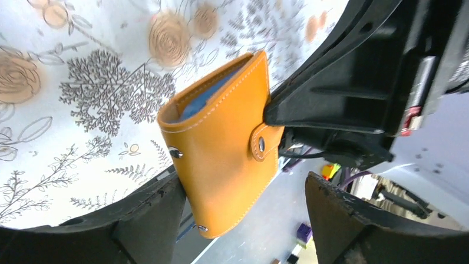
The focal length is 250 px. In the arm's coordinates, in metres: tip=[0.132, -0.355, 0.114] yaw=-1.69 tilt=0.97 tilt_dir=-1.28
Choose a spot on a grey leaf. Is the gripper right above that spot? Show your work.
Grey leaf: pixel (37, 128)
Where the gripper would land: (238, 173)
Gap right in the image ≈ -0.062 m
Gap up in the image ≈ 0.023 m
Image right, in the arm's axes = (cos(yaw), sin(yaw)) = (cos(-1.69), sin(-1.69)) = (-0.119, -0.993)
Image up, in the arm's axes = (-sin(yaw), cos(yaw)) = (0.993, -0.119)
Move = gap right · image right + gap up · image up = -0.062 · (-0.119, -0.993) + 0.023 · (0.993, -0.119) = (0.030, 0.059) m
Goal = tip + move = (0.132, -0.355) + (0.030, 0.059) = (0.162, -0.296) m
Distance to move = √(0.030² + 0.059²) = 0.066 m
Lined up (within 0.02 m)? 0.066 ≥ 0.02, so no
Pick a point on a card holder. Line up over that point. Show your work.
Card holder: pixel (223, 144)
Where the gripper would land: (238, 173)
Gap right in the image ≈ -0.012 m
Gap up in the image ≈ 0.027 m
Image right, in the arm's axes = (cos(yaw), sin(yaw)) = (cos(-1.69), sin(-1.69)) = (-0.119, -0.993)
Image up, in the arm's axes = (-sin(yaw), cos(yaw)) = (0.993, -0.119)
Move = gap right · image right + gap up · image up = -0.012 · (-0.119, -0.993) + 0.027 · (0.993, -0.119) = (0.028, 0.009) m
Goal = tip + move = (0.132, -0.355) + (0.028, 0.009) = (0.160, -0.346) m
Distance to move = √(0.028² + 0.009²) = 0.029 m
Already lined up (within 0.02 m)? 0.029 ≥ 0.02, so no
